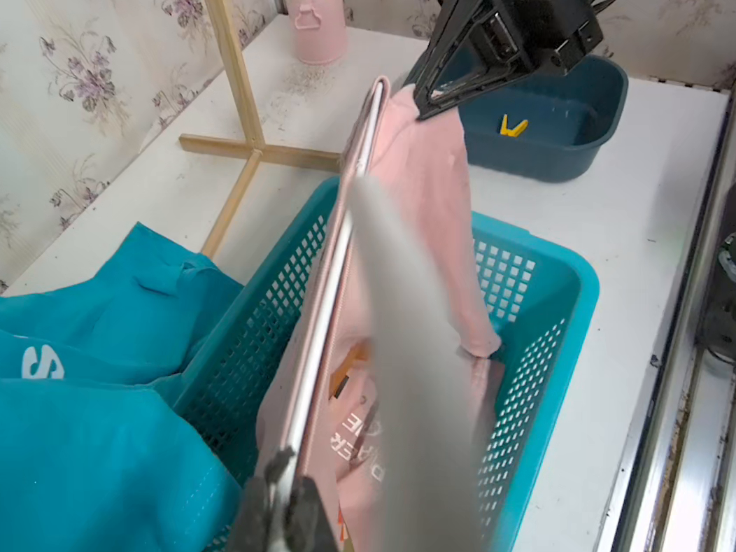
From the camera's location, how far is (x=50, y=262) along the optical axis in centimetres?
59.9

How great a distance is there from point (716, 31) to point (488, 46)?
546 mm

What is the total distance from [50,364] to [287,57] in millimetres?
668

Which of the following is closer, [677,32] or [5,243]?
[5,243]

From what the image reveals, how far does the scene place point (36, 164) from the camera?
23.18 inches

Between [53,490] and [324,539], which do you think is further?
[53,490]

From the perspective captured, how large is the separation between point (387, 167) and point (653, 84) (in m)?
0.56

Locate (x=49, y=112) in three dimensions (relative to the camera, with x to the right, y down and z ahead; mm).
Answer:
(-449, -216, 580)

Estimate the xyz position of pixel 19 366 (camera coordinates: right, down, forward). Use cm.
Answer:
(-20.2, 4.9, 24.6)

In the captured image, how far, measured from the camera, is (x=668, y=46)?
717 mm

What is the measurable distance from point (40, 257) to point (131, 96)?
0.28m

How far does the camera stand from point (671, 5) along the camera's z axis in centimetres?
67.7

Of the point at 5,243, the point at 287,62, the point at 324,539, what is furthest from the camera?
the point at 287,62

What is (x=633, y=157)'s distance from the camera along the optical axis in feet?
2.04

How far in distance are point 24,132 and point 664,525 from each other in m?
0.79

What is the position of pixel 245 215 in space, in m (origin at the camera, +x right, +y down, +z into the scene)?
(-0.169, -0.078, 0.614)

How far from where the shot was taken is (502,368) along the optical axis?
1.605 feet

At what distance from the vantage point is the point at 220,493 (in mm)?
197

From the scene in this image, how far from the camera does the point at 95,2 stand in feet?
1.92

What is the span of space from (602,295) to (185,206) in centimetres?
51.4

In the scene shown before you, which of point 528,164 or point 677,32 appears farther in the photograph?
point 677,32

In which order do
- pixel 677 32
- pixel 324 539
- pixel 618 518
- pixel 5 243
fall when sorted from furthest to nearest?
pixel 677 32
pixel 5 243
pixel 618 518
pixel 324 539

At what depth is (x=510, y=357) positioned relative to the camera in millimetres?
493
